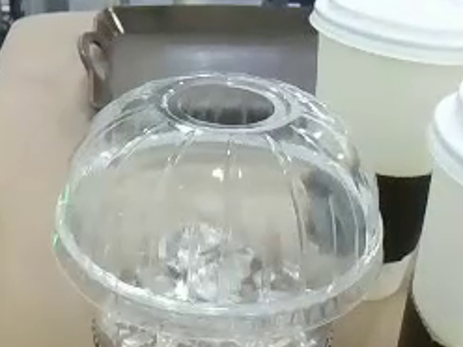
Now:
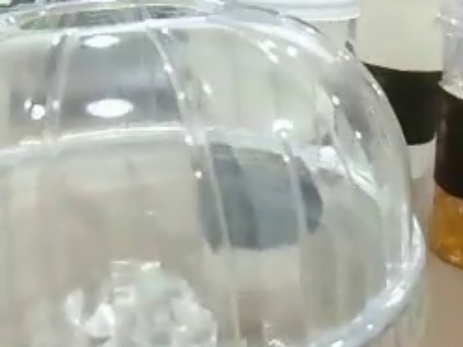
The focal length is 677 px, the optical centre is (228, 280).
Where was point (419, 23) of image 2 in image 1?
out of view
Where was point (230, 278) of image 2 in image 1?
moved
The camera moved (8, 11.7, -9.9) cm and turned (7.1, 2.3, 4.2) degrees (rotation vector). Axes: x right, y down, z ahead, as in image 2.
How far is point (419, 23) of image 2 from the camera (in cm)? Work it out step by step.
Match in image 1: out of view, so can't triangulate
Depth by eye ~ 44.2 cm
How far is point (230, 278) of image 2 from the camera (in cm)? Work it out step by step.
Match in image 1: it moved, so can't triangulate
Depth by eye ~ 7.3 cm
